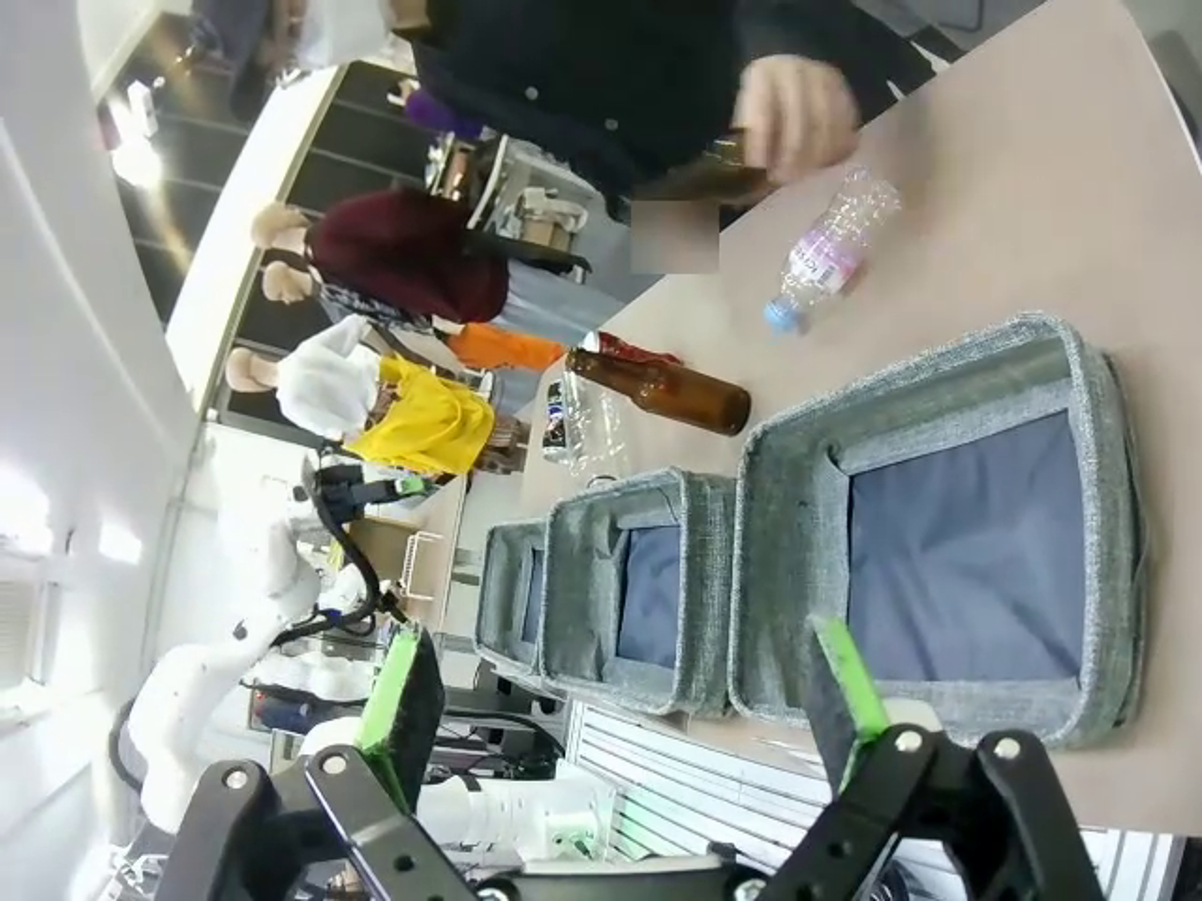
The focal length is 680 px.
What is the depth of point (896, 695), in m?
0.419
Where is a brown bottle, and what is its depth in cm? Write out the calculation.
Location: (673, 393)
Edges: (565, 359), (749, 414)
Apparent size = √((749 − 565)² + (414 − 359)²) = 192 px
True size ≈ 19.6 cm
Distance = focal length × true size / apparent size = 680 × 19.6 / 192 = 69.4 cm
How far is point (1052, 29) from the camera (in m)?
0.375
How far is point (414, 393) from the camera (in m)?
2.748
